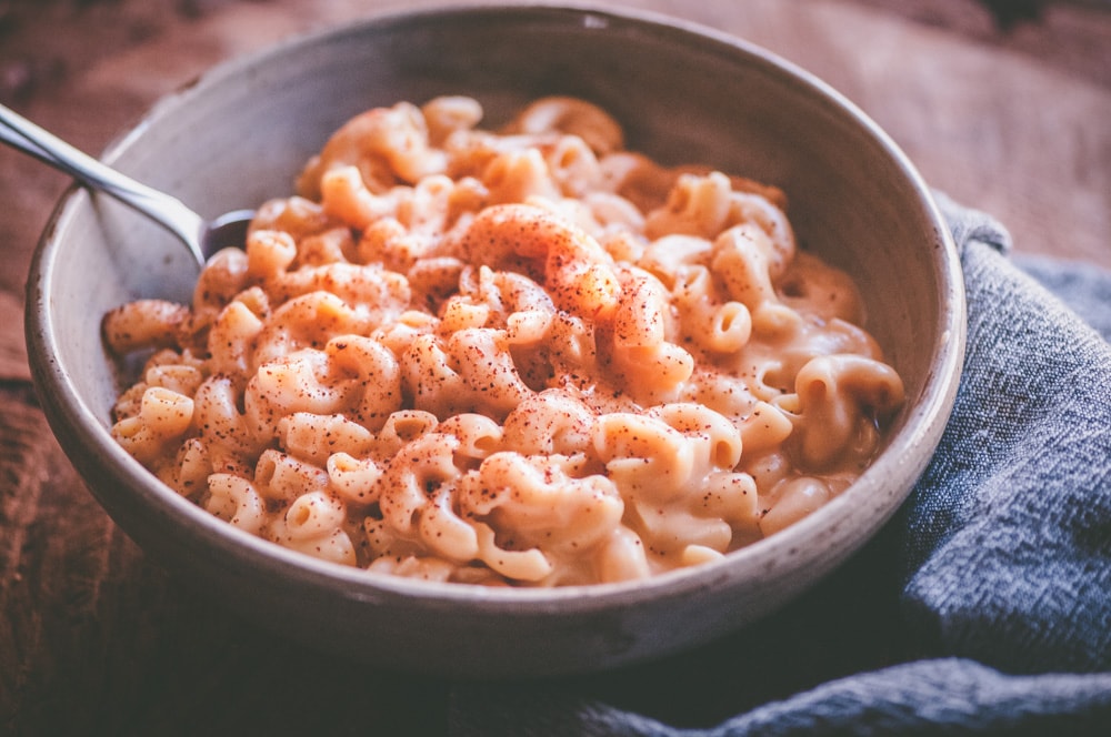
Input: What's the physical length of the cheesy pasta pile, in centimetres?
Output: 13.2
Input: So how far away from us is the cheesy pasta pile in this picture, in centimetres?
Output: 24.6
